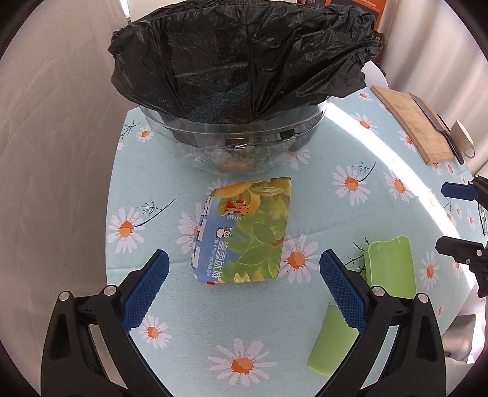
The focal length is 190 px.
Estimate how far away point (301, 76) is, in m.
0.088
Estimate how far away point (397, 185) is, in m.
0.229
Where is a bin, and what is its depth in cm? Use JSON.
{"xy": [244, 76], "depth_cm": 9.0}
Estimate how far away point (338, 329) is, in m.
0.135
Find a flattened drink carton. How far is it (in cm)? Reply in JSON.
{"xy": [244, 229], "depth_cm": 16.8}
